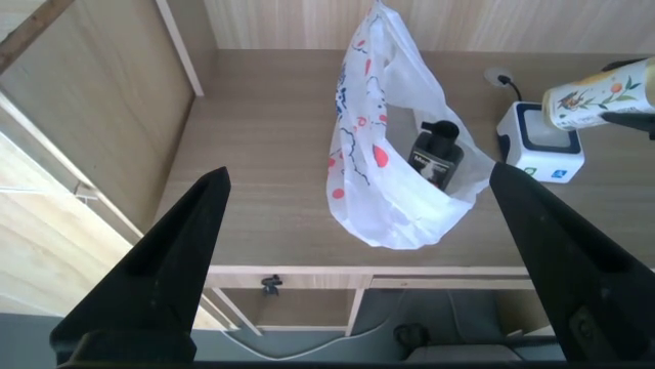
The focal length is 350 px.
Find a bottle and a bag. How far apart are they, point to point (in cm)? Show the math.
Bottle: at (435, 157), depth ~ 43.9 cm
Bag: at (392, 209), depth ~ 43.4 cm
Difference in the image plane ~ 8.7 cm
Depth difference = 43.9 - 43.4 = 0.5 cm
Straight-line distance = sqrt(difference in the image plane**2 + depth difference**2) = sqrt(8.7**2 + 0.5**2) = 8.7 cm
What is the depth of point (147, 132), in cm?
51.3
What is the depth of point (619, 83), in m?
0.40
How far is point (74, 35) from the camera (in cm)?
36.8
